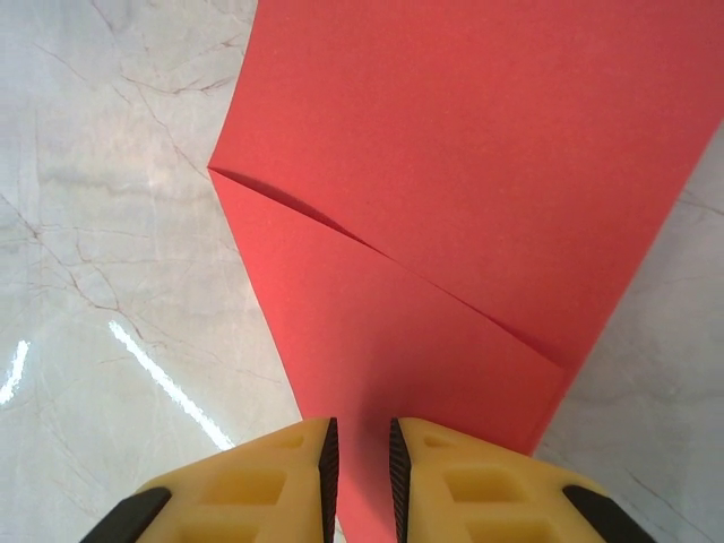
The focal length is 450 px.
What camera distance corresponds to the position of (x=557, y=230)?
3.15 inches

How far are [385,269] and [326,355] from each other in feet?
0.08

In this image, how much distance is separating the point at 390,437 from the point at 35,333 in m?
0.13

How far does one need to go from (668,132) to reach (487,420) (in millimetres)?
59

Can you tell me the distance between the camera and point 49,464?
0.15 m

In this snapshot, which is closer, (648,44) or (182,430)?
(648,44)

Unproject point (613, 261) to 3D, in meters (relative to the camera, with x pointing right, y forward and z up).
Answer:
(0.045, 0.078, 0.002)

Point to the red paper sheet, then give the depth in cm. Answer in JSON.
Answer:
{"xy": [453, 192], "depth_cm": 8.7}

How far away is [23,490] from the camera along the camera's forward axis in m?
0.16

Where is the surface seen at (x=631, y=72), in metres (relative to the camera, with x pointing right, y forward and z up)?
(0.045, 0.072, 0.033)

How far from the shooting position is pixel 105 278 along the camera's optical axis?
13.0 cm

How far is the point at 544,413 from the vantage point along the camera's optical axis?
0.08 m

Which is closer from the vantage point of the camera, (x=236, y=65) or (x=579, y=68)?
(x=579, y=68)

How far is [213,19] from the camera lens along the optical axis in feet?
0.35

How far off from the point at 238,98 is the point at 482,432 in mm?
92

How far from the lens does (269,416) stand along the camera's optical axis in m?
0.11

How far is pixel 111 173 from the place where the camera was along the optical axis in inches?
4.89

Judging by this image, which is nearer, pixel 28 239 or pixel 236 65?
pixel 236 65
